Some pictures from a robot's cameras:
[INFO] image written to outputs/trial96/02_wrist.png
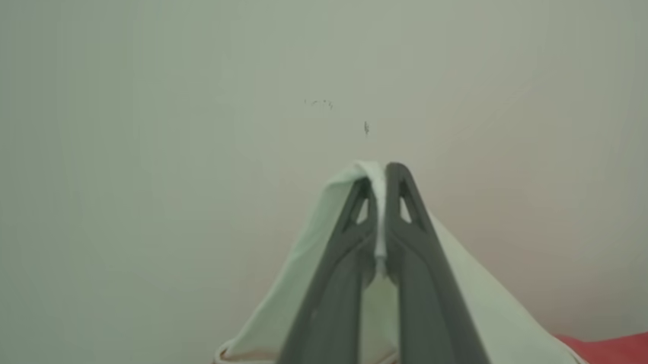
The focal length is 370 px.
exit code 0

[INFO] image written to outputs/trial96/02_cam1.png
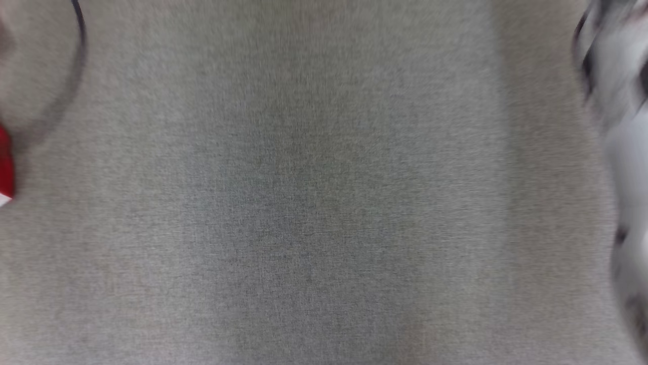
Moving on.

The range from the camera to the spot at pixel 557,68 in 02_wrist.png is 0.28 m.
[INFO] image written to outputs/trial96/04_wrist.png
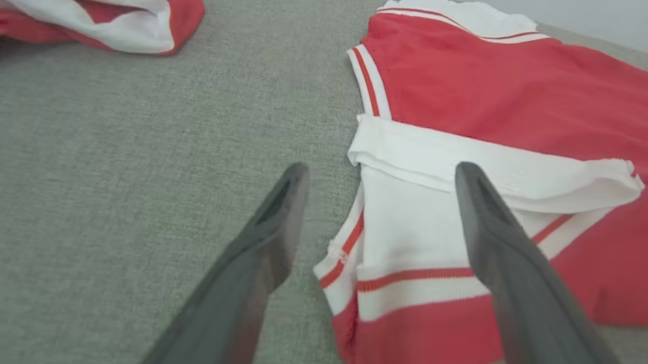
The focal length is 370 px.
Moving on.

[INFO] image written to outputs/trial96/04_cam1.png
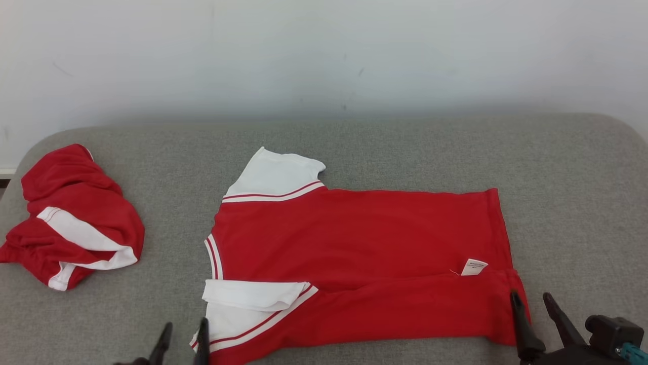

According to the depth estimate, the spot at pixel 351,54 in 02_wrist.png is 0.26 m from the camera.
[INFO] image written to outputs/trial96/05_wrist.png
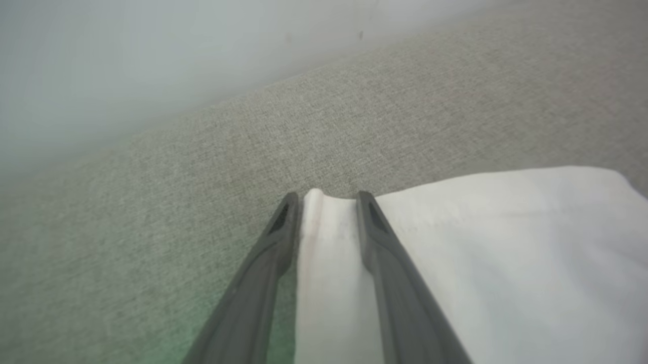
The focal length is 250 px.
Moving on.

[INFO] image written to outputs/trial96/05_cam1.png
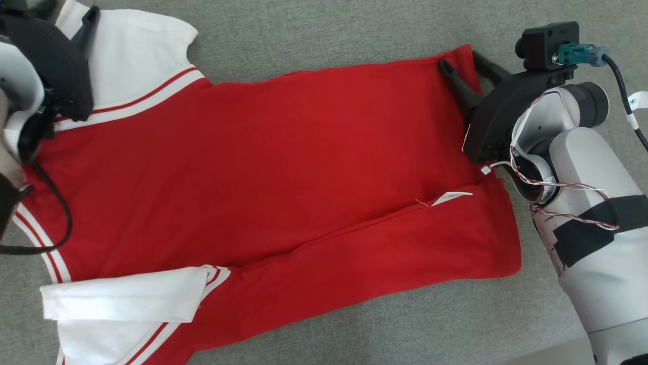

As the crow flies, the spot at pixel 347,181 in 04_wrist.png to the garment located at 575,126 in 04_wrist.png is 0.15 m.
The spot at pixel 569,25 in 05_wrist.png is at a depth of 0.14 m.
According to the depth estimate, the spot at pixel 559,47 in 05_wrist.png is 0.13 m from the camera.
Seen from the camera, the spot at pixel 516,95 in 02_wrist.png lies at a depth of 0.28 m.
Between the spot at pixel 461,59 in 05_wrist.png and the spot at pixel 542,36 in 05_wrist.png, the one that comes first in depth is the spot at pixel 542,36 in 05_wrist.png.
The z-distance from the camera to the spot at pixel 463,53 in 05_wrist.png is 0.17 m.
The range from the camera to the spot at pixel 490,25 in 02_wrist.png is 0.26 m.
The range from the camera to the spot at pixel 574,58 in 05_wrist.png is 0.13 m.
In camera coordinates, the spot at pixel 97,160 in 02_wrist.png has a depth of 0.26 m.
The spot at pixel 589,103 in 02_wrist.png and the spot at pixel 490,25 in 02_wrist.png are 0.12 m apart.
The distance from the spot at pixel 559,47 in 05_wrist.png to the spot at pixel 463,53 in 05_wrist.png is 0.05 m.
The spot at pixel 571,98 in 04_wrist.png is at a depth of 0.23 m.
